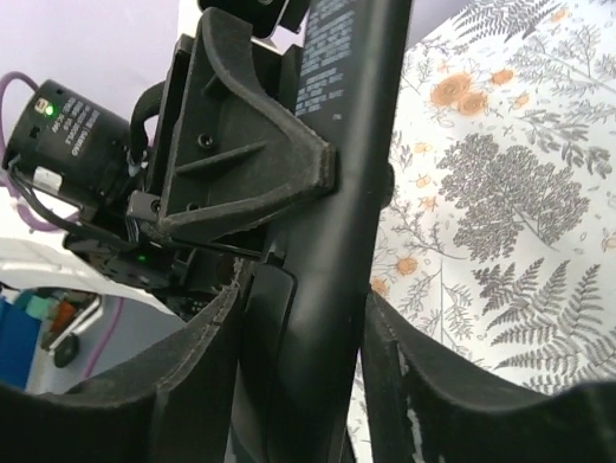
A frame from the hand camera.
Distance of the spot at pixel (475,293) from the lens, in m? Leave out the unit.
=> 0.369
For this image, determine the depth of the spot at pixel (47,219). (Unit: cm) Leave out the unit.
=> 31.9
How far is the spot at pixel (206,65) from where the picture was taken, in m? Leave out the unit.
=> 0.196
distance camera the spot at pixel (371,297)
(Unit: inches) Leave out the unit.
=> 5.2
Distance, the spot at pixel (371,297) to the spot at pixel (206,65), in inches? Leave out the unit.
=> 4.9
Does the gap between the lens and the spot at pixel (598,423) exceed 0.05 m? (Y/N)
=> N
